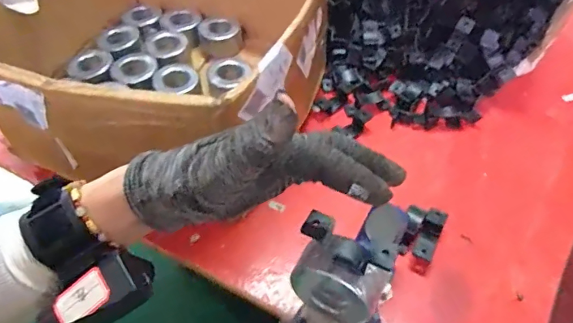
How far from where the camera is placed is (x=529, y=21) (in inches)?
23.22

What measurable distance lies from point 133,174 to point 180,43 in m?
0.415

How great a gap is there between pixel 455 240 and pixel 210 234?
270mm

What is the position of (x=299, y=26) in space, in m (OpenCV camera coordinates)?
(0.013, -0.133, 0.448)

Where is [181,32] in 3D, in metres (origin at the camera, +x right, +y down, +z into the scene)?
(-0.156, -0.191, 0.670)

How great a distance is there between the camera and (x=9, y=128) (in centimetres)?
49.8

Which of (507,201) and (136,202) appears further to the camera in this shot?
(507,201)

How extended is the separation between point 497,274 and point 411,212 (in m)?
0.106

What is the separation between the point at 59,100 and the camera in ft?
1.350

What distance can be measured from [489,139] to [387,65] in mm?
169

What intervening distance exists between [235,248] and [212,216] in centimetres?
23.5

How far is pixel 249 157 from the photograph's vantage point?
240mm

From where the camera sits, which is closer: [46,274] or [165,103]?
[46,274]

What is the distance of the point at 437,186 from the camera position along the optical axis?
53.8 centimetres

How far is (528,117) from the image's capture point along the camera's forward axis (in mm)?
605

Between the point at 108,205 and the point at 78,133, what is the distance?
0.703 ft

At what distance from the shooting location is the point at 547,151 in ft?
1.881

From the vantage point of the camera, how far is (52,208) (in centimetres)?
28.5

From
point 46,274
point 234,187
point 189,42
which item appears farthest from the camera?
point 189,42

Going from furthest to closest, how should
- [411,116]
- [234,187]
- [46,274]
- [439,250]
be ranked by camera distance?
[411,116] → [439,250] → [46,274] → [234,187]

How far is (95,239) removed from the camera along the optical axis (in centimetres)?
29.1

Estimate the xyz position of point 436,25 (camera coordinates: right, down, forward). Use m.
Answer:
(0.207, -0.188, 0.624)

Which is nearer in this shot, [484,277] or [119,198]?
[119,198]
